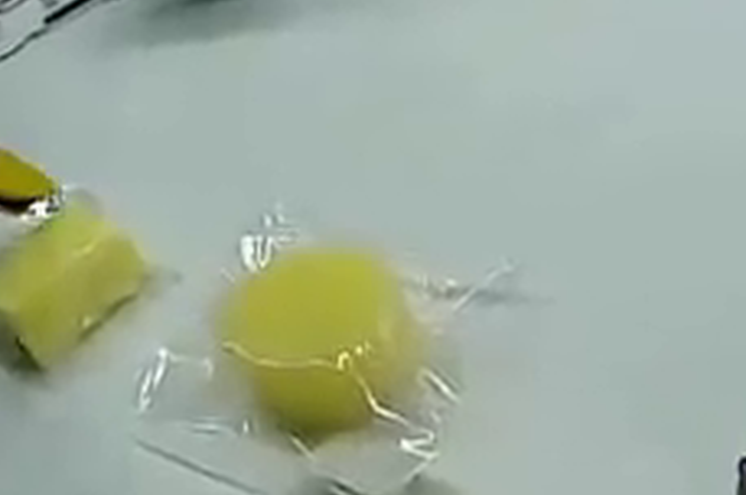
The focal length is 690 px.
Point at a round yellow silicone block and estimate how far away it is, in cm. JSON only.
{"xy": [320, 330], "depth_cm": 26.6}
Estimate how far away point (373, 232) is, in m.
0.368
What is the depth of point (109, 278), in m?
0.371
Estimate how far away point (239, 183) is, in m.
0.455
